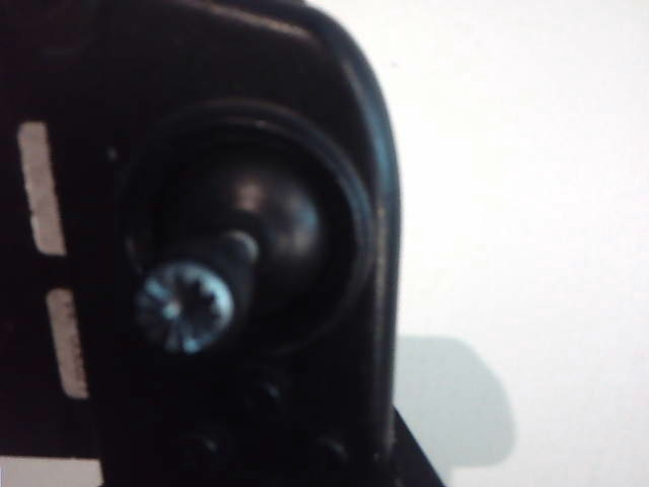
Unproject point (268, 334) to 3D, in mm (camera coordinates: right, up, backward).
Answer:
(-8, -12, -60)

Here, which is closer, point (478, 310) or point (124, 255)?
point (124, 255)

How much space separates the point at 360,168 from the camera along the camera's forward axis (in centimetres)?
5.5

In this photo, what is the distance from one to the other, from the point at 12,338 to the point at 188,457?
0.112 ft

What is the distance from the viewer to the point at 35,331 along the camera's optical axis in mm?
72

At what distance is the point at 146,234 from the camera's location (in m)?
0.060

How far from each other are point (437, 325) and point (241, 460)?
0.060m

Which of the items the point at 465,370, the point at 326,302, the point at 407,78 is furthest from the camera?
the point at 465,370

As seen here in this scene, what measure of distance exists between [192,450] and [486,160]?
0.254 ft

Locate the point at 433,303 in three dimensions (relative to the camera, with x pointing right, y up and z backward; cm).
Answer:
(2.5, -1.5, -11.0)

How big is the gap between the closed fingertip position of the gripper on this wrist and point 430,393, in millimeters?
41

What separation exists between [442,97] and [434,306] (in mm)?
48

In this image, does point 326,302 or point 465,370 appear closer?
point 326,302

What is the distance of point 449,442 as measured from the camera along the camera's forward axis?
0.402 ft

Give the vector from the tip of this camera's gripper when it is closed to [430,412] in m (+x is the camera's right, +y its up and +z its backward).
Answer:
(0.035, -0.007, -0.024)

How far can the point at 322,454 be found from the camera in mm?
65

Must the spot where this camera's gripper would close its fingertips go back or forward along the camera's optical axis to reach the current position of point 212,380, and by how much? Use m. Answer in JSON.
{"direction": "back", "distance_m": 0.033}

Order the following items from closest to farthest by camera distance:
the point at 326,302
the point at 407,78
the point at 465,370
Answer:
the point at 326,302, the point at 407,78, the point at 465,370

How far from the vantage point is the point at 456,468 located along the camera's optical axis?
0.125 m

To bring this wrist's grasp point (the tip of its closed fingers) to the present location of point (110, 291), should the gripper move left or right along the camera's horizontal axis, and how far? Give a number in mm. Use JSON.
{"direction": "left", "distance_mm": 21}

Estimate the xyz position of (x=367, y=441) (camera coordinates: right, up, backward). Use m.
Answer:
(0.005, -0.028, -0.064)

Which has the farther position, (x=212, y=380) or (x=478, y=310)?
(x=478, y=310)

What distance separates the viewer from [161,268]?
51 mm

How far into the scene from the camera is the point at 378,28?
0.297 feet

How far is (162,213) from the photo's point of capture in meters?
0.060

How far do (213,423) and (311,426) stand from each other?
14 millimetres
